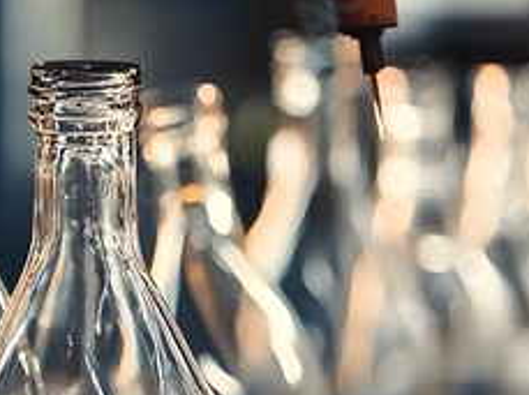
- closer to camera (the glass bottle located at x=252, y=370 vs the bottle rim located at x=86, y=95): The bottle rim
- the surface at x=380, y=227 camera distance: 2.0 meters
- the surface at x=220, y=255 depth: 1.5 meters
